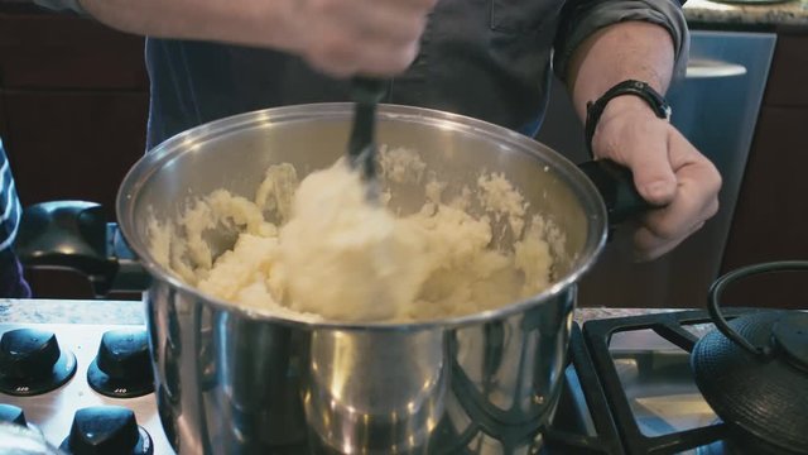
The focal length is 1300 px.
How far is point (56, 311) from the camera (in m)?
0.946
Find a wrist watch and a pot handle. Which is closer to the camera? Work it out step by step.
Wrist watch: pixel (620, 91), depth ≈ 96.4 cm
Pot handle: pixel (78, 245), depth ≈ 74.5 cm
Compare the depths: 74.5 < 96.4
Answer: pot handle
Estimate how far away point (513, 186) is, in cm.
89.0
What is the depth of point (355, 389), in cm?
70.7
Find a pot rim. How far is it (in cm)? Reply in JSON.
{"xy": [344, 110], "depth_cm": 89.6}
